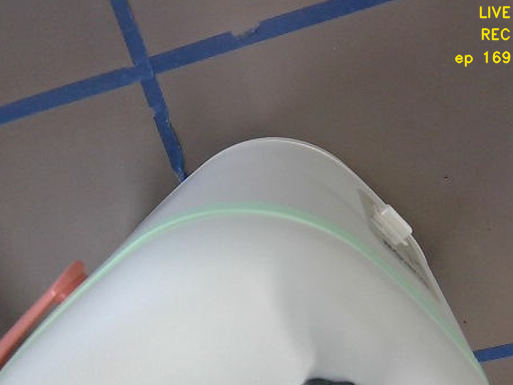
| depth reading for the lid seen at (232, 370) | 6.1 inches. |
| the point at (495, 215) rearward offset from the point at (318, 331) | 6.1 inches. |
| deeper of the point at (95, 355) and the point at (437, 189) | The point at (437, 189). |
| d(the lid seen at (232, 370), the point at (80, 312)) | 2.0 inches. |
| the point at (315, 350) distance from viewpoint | 6.0 inches. |
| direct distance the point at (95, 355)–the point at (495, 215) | 9.7 inches. |
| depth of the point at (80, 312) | 6.5 inches. |
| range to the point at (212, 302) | 6.0 inches. |
